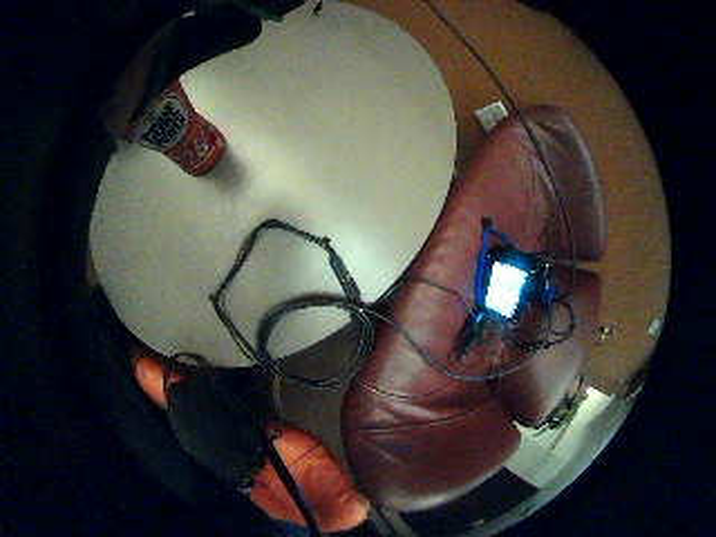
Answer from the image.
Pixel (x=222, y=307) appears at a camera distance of 17 centimetres.
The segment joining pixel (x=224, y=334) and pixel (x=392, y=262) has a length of 26 centimetres.
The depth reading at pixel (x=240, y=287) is 18 centimetres.
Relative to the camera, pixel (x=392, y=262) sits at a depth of 24 centimetres.
